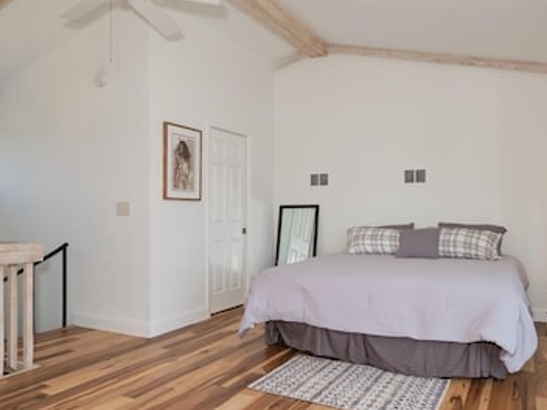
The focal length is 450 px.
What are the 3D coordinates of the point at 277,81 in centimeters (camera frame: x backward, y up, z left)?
(-576, 159, -8)

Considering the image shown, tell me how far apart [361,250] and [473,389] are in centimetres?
196

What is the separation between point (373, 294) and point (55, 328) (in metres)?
3.32

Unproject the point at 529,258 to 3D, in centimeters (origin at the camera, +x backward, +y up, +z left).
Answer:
(-424, -55, -261)

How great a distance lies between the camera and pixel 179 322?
4.32m

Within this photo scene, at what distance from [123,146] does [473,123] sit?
3.49m

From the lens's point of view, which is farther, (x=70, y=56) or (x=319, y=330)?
(x=70, y=56)

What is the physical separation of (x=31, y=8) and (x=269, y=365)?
11.7ft

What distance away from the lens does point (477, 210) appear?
14.7 ft

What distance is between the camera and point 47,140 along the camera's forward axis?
4.85m

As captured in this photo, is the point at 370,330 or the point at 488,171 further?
the point at 488,171

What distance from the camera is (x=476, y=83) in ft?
14.8

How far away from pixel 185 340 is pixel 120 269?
3.05 ft

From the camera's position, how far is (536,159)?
4222 mm

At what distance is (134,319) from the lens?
13.6 ft

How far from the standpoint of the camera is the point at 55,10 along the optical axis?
4184 millimetres

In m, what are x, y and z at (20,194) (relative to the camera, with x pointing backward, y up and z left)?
(-5.04, 0.11, 2.56)

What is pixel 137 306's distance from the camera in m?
4.14

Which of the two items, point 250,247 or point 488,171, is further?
point 250,247

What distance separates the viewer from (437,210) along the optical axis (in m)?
4.69

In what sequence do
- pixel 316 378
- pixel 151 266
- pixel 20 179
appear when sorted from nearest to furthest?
pixel 316 378, pixel 151 266, pixel 20 179

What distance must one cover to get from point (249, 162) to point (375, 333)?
287 centimetres

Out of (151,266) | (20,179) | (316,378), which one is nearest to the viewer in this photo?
(316,378)
